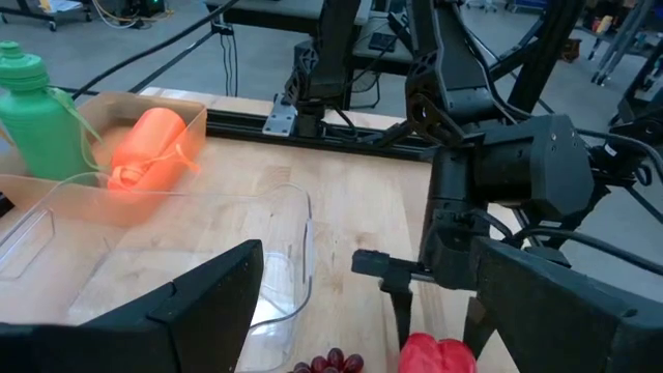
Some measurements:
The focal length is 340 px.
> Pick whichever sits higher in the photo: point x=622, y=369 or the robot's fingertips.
In the photo, the robot's fingertips appear higher than point x=622, y=369.
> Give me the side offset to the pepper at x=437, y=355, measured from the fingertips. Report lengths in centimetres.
The left-right offset of the pepper at x=437, y=355 with respect to the end effector is 7.8 centimeters right.
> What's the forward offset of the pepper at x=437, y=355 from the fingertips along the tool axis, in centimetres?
The remaining forward travel before the fingers are even with the pepper at x=437, y=355 is 12.3 centimeters.
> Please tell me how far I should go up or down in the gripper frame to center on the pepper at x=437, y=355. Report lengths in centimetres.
Measured in the wrist cam image, the pepper at x=437, y=355's vertical distance from the end effector's aim line is 17.5 centimeters down.
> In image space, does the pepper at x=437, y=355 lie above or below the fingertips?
The pepper at x=437, y=355 appears below the fingertips in the image.
